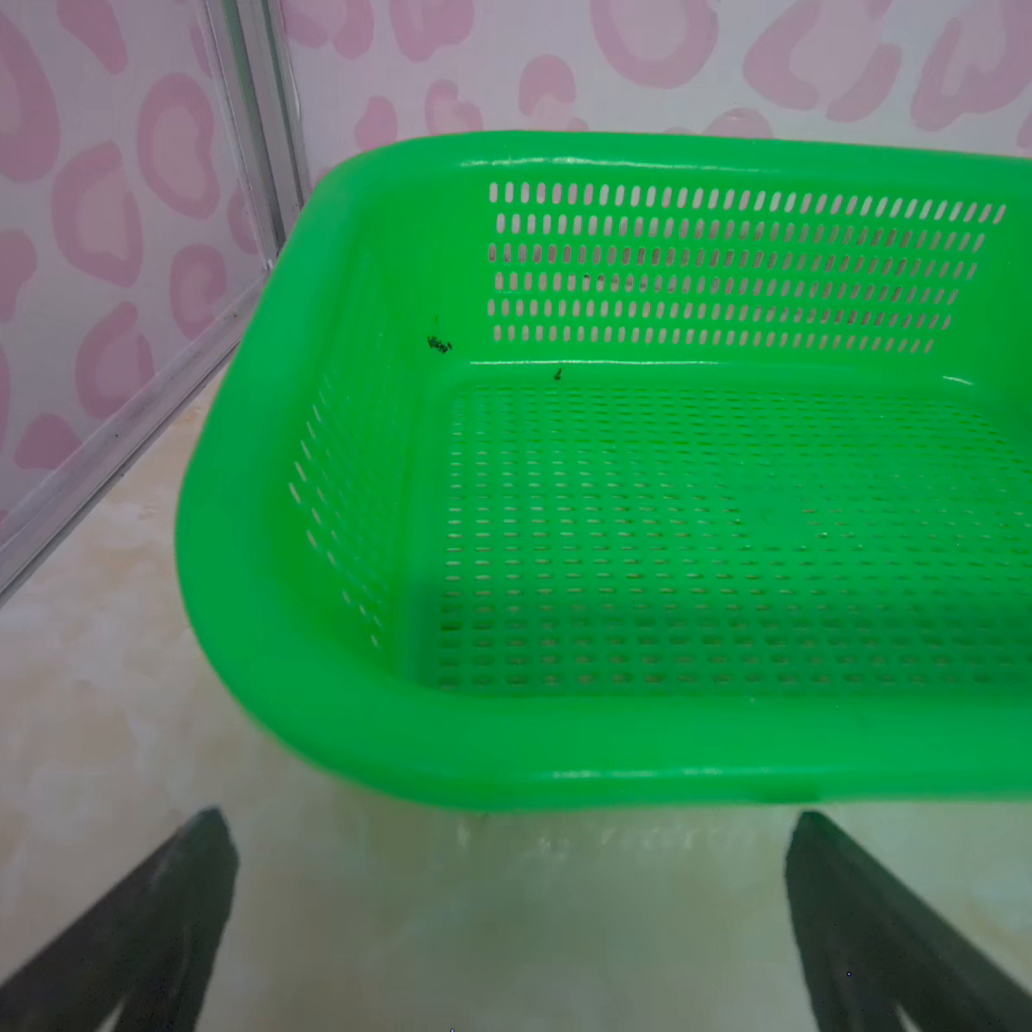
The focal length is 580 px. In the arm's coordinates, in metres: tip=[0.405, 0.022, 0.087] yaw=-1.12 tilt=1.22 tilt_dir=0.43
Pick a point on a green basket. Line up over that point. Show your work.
Green basket: pixel (727, 470)
Going straight down, the gripper lands at: (484, 943)
Error right in the picture ≈ 0.107 m
Error up in the picture ≈ 0.165 m
Picture right, in the arm's axes = (cos(yaw), sin(yaw)) = (cos(-1.12), sin(-1.12)) = (0.436, -0.900)
Picture up, in the arm's axes = (-sin(yaw), cos(yaw)) = (0.900, 0.436)
Move = error right × picture right + error up × picture up = 0.107 × (0.436, -0.900) + 0.165 × (0.900, 0.436) = (0.195, -0.024) m
Target = tip + move = (0.405, 0.022) + (0.195, -0.024) = (0.600, -0.002) m
Distance to move = √(0.195² + (-0.024)²) = 0.196 m
Already lined up (within 0.02 m)? 0.196 ≥ 0.02, so no
